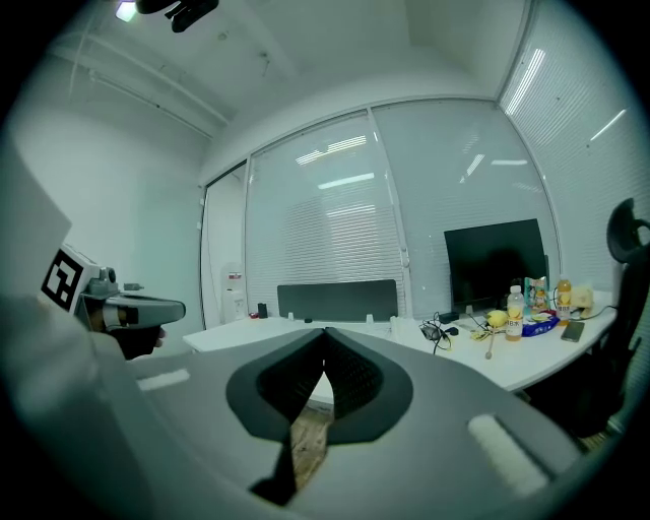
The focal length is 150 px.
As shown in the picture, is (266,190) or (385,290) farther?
(266,190)

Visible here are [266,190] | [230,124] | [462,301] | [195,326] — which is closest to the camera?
[462,301]

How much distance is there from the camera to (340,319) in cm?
87.5

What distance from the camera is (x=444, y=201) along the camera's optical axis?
0.74 m

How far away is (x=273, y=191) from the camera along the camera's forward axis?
1179 millimetres

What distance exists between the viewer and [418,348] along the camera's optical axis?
0.42 meters

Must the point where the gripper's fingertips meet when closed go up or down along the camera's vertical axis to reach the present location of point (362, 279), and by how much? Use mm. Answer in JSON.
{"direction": "down", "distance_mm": 102}

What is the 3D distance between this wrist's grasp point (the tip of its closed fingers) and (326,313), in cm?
86.4

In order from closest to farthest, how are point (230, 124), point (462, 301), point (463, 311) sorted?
point (462, 301)
point (463, 311)
point (230, 124)

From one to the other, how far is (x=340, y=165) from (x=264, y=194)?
2.232ft

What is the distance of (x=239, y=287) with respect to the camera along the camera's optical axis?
1875 mm

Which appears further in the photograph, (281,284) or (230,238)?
(230,238)

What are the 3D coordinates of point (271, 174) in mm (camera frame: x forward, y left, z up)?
(1210, 475, 695)

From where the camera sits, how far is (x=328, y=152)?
1.03 meters

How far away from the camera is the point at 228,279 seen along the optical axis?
193.1 centimetres

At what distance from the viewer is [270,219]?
1159 millimetres

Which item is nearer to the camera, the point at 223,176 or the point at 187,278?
the point at 187,278

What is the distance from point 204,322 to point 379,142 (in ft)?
8.33

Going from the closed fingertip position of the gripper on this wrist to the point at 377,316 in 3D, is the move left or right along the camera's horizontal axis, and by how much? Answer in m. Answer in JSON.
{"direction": "right", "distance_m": 0.295}

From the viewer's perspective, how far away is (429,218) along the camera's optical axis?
76.7 centimetres

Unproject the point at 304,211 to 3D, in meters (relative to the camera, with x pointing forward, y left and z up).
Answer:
(1.057, 0.155, 0.297)

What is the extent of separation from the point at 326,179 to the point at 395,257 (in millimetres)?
699

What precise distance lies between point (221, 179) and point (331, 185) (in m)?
1.53

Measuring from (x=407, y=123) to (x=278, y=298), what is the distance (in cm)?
157.7

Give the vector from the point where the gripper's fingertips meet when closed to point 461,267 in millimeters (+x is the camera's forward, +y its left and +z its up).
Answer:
(460, -630, -12)

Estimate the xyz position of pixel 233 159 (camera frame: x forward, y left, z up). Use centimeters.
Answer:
(140.2, 104.1, 105.0)

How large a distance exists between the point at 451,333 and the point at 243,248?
4.831ft
